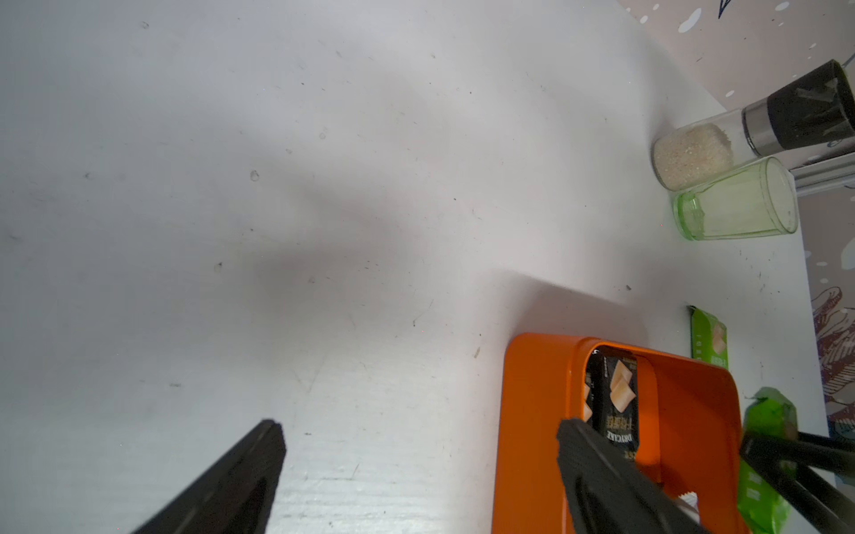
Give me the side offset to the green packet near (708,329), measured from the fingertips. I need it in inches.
right 12.0 in
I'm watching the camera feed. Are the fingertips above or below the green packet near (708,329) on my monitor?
below
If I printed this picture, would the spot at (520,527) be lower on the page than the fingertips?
yes
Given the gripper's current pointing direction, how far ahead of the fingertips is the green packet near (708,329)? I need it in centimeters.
around 19.1 cm
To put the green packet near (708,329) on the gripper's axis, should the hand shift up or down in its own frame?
down
